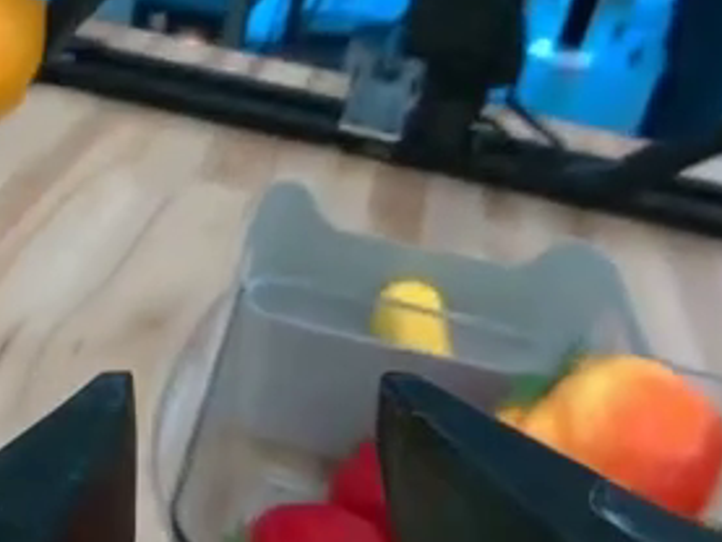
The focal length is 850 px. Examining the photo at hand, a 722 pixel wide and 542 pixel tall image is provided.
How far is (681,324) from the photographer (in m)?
0.614

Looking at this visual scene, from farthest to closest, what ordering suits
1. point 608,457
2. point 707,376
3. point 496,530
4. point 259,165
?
point 259,165
point 707,376
point 608,457
point 496,530

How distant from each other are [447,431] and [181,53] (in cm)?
82.7

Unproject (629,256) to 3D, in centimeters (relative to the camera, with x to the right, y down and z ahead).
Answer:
(19.4, -1.1, 68.6)

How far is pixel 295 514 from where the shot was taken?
30.7 cm

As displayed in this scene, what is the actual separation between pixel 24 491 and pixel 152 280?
1.494 feet

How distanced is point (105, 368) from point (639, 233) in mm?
463

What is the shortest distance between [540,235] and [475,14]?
0.568 ft

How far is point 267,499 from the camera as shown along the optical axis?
1.278ft

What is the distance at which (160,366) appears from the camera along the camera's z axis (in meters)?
0.449

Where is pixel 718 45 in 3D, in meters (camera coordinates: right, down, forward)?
(0.858, -0.558, 2.303)

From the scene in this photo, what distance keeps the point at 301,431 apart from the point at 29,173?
312 mm

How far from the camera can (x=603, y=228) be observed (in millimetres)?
717

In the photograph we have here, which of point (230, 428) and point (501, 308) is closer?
point (230, 428)

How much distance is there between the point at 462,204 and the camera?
2.295ft

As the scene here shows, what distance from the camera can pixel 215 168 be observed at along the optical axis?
0.659 meters

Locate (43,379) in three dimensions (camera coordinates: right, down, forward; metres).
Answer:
(-0.164, 0.056, 0.414)

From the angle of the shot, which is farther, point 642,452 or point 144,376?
point 144,376

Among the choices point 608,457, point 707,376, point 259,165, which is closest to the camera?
point 608,457

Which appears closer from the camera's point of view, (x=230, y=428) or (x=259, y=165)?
(x=230, y=428)

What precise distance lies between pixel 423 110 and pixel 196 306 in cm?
30.4

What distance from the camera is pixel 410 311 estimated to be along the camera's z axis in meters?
0.480

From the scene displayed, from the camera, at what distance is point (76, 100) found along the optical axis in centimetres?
70.9
